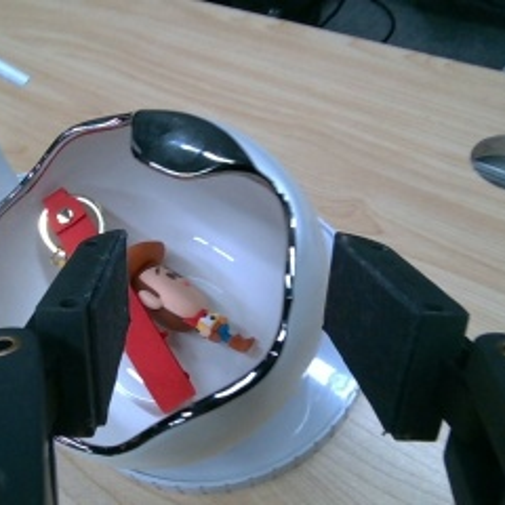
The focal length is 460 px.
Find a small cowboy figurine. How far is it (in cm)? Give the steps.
Pixel: (173, 299)
Edge pixels: (162, 324), (197, 290)
Span in pixels = sqrt((197 - 162)^2 + (324 - 290)^2) = 49 px
True span ≈ 2.1 cm
Depth = focal length * true span / span in pixels = 460 * 2.1 / 49 = 19.7 cm
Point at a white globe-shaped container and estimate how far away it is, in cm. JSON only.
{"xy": [150, 152], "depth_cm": 15.0}
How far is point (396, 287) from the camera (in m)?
0.080
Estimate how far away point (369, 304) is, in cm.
8.7
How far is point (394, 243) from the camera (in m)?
0.253
